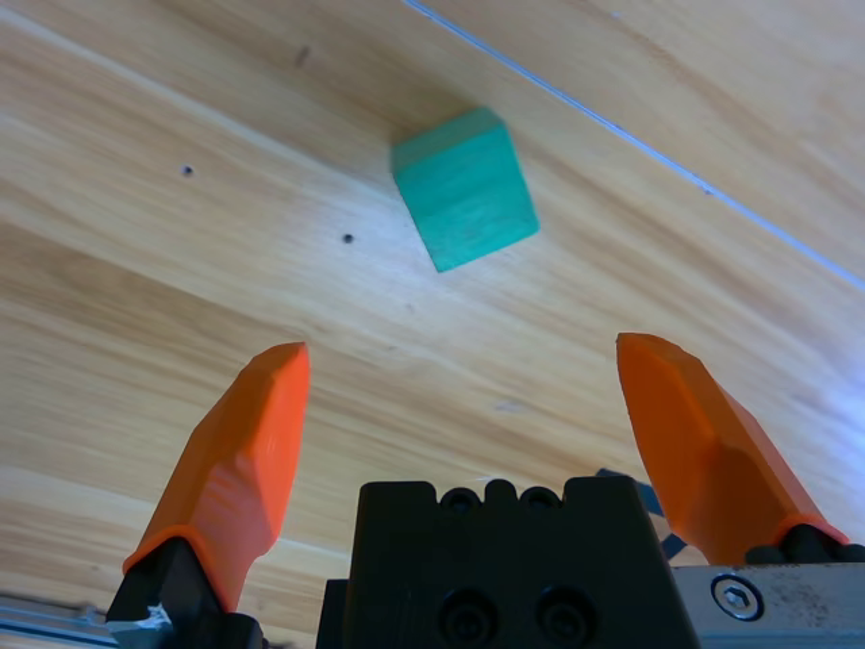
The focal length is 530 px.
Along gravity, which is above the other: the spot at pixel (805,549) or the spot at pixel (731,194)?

the spot at pixel (805,549)

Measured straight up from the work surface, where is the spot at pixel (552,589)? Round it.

18 centimetres

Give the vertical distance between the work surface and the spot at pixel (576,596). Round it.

18 centimetres

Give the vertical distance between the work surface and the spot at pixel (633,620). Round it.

18 centimetres

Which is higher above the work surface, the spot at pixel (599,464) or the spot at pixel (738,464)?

the spot at pixel (738,464)

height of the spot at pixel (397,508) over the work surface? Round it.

17 centimetres

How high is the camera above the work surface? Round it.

22 centimetres

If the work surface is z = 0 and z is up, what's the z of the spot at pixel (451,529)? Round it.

17 centimetres

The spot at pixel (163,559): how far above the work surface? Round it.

16 centimetres

